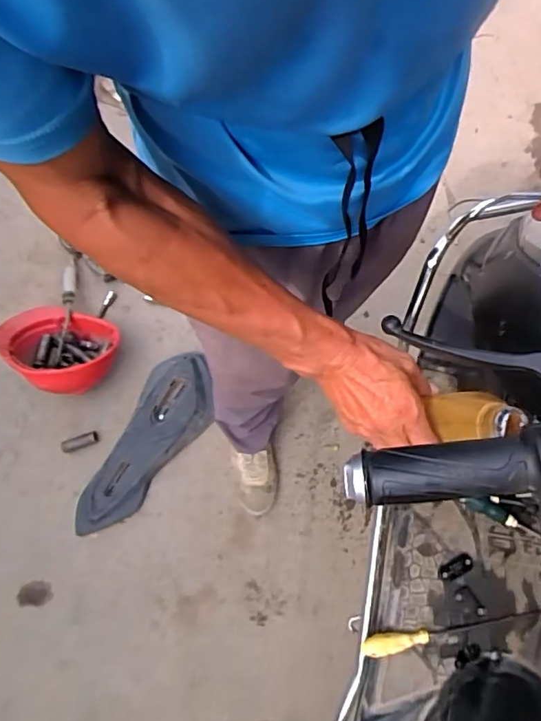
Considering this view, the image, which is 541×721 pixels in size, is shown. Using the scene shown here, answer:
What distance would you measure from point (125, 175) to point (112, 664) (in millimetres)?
1092

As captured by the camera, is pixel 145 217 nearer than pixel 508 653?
Yes

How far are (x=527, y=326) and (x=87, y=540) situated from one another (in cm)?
108.5

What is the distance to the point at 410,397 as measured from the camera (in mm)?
466

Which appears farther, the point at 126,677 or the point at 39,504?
the point at 39,504

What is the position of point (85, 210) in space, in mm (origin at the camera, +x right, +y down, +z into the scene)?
(-121, -103, 362)

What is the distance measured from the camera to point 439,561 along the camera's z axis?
0.883 meters

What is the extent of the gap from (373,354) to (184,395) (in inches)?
34.99

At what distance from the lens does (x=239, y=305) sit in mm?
433

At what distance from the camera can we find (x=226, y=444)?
4.274 ft

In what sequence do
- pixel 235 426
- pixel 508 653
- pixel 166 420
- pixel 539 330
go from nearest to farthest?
pixel 539 330
pixel 508 653
pixel 235 426
pixel 166 420

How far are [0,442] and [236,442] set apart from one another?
56.5 cm

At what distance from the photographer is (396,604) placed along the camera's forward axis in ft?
2.888

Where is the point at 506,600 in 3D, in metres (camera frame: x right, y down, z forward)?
(0.387, 0.382, 0.854)

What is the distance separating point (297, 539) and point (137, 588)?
13.71 inches

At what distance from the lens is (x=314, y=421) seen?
1.312 metres

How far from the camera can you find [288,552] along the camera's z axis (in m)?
1.229

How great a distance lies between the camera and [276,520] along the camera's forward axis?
1.258 m

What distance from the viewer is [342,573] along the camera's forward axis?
121.8cm

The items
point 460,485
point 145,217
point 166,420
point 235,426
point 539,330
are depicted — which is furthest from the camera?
point 166,420

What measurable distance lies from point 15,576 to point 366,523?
751 mm

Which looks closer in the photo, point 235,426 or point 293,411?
point 235,426

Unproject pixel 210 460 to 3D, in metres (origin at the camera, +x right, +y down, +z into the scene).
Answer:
(-0.128, 0.221, 1.292)
